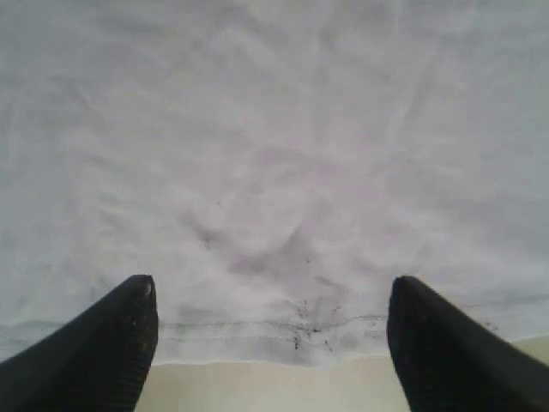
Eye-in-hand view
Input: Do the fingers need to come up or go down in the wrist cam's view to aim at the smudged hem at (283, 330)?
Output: Go down.
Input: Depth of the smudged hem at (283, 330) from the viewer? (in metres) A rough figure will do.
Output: 0.20 m, roughly.
